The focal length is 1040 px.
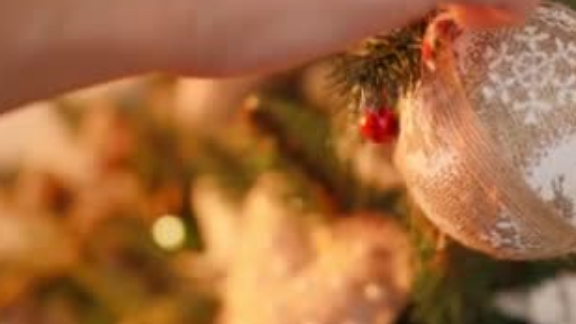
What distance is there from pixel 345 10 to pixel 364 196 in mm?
273

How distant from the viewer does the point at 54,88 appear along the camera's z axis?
297 millimetres

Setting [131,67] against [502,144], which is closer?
[131,67]

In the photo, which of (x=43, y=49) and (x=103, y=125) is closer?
(x=43, y=49)

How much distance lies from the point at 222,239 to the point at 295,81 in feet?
0.40

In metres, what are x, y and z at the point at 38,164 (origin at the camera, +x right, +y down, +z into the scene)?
(-0.25, 0.00, 1.06)

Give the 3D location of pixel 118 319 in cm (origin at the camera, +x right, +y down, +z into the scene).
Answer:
(-14, 13, 89)

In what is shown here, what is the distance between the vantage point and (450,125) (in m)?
0.37

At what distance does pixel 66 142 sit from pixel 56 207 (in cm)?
16

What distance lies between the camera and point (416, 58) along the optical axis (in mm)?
403

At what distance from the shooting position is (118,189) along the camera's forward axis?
2.99 feet

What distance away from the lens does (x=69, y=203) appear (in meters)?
0.97

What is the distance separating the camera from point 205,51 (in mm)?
305

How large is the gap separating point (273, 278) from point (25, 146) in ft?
1.91

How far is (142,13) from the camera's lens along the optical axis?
294 mm

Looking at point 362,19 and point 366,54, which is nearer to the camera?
point 362,19

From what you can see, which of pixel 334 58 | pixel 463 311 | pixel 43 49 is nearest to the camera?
pixel 43 49

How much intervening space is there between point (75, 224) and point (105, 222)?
0.15 ft

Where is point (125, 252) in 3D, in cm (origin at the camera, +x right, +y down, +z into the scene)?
(-14, 8, 89)

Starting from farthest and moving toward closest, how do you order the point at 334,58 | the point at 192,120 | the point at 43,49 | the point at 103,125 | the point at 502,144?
the point at 103,125
the point at 192,120
the point at 334,58
the point at 502,144
the point at 43,49

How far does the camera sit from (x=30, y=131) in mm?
1113

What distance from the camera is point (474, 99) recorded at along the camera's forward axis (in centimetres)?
37

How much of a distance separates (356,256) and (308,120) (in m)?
0.08
